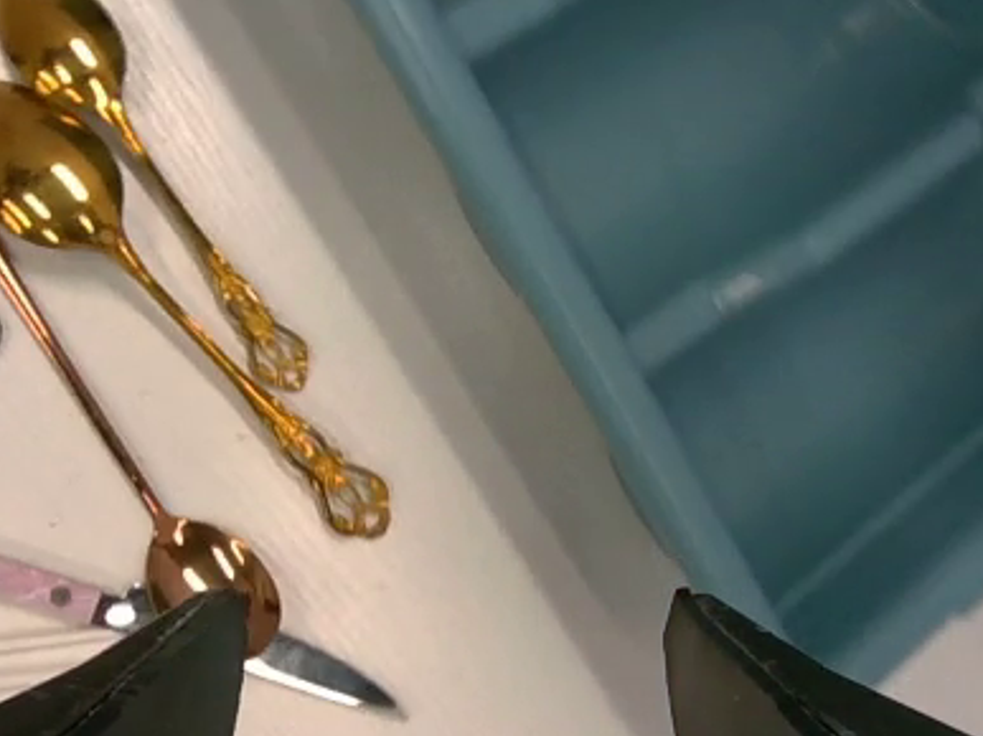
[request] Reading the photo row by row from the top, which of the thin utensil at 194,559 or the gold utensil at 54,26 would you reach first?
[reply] the gold utensil
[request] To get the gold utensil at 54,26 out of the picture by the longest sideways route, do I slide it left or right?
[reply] right
